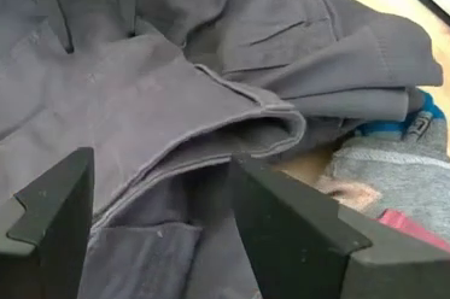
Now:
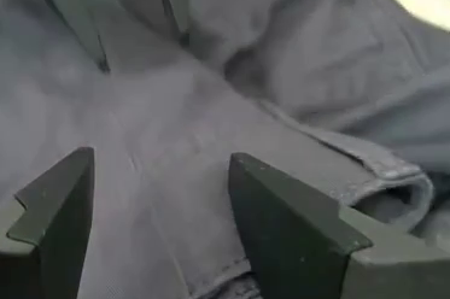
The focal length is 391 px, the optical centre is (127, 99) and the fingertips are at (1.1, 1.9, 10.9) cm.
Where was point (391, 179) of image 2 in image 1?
[268, 110]
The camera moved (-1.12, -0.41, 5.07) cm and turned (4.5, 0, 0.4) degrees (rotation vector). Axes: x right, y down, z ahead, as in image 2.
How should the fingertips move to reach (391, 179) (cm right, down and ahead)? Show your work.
Match in image 1: (268, 110)
Lens distortion: small
With the camera's turn undone = (268, 110) rotated by (-4.5, 0, -0.4) degrees = (269, 140)
Disparity in x = 269 - 391 = -122 px
Pixels from centre = 269 - 127 = 142 px
Depth = (focal length * move right - pixels from centre * move ahead) / disparity = (391 * (-1.12) - 142 * 5.07) / (-122) = (-437.92 - 719.94) / (-122) = -1157.86 / (-122) = 9.5 cm
Right of the camera = (x - centre x) * depth / focal length = (391 - 127) * 9.5 / 391 = 6.4 cm
Down from the camera = (y - centre y) * depth / focal length = (179 - 99) * 9.5 / 391 = 1.9 cm
From the fingertips = (right, down, depth) - fingertips = (6.4, 1.9, 9.5) - (1.1, 1.9, 10.9) = (5.3, 0.0, -1.4) cm
If I closed now, would that point be between the fingertips? no
